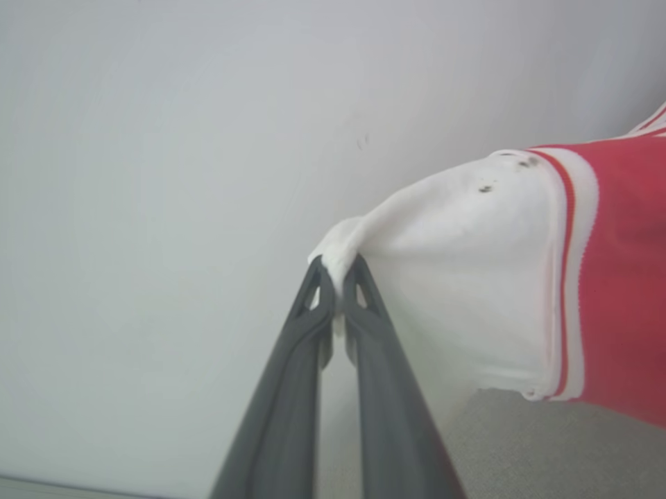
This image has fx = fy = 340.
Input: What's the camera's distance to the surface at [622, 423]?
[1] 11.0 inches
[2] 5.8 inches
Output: [1] 11.0 inches
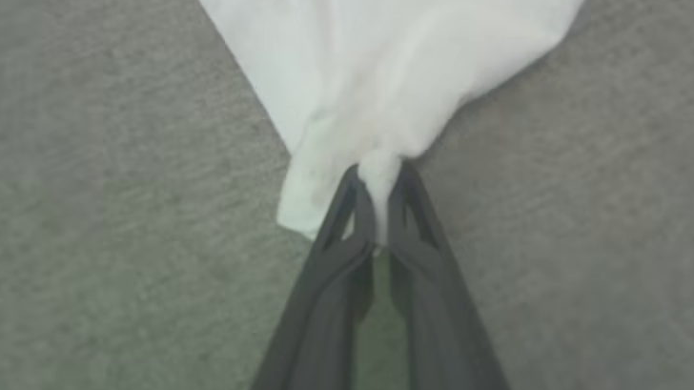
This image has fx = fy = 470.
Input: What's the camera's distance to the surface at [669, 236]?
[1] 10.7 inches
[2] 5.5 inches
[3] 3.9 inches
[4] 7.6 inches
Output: [3] 3.9 inches
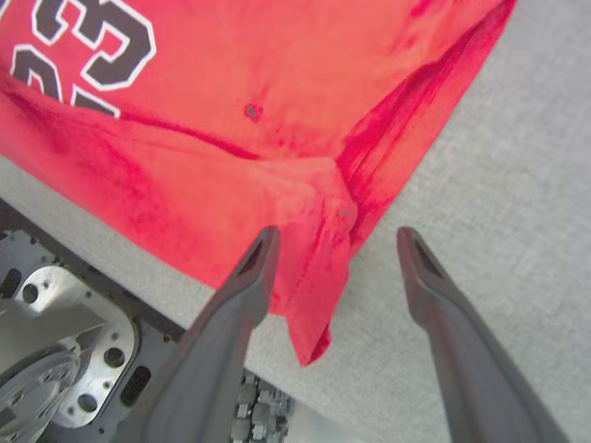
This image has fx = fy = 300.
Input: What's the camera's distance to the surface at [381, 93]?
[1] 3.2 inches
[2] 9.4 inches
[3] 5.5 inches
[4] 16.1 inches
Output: [3] 5.5 inches
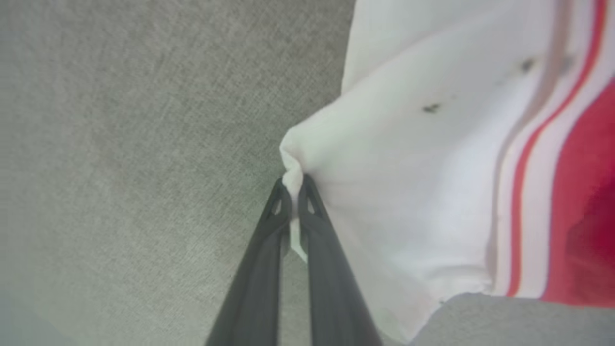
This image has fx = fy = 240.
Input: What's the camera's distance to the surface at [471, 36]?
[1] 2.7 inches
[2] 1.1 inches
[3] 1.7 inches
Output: [1] 2.7 inches
